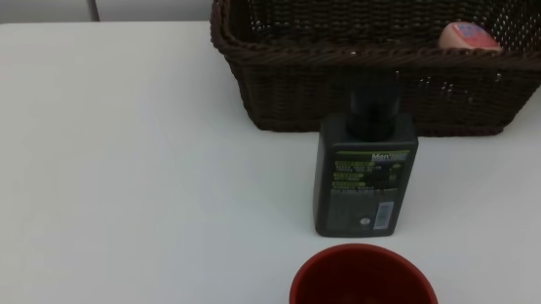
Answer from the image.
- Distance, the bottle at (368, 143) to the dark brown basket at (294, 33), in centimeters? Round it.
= 28
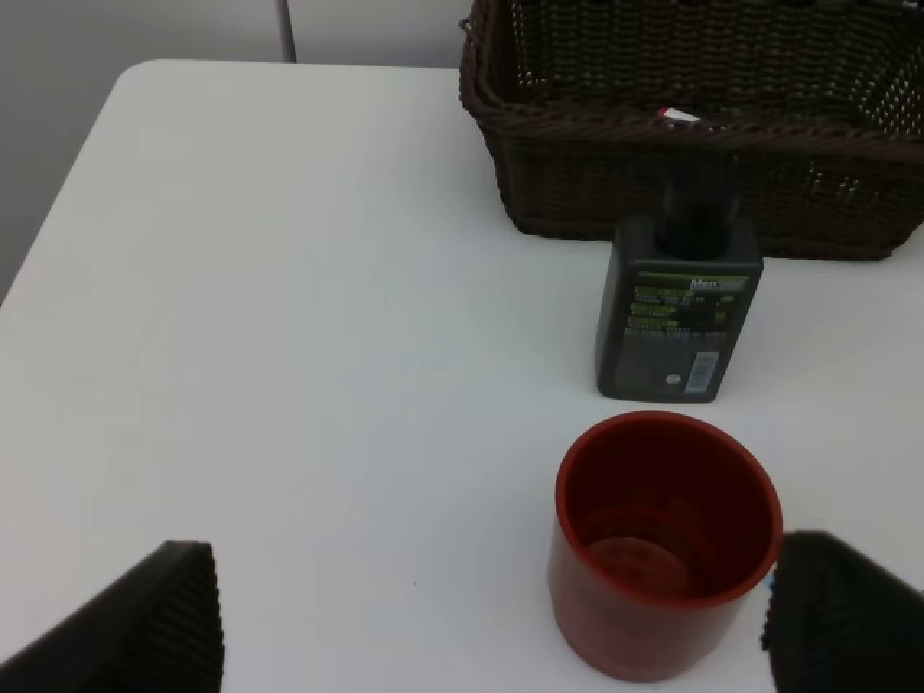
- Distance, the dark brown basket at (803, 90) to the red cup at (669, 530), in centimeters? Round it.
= 37
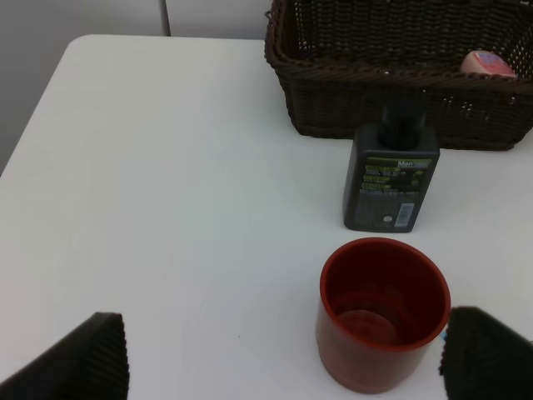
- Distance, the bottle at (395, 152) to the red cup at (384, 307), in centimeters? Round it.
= 12
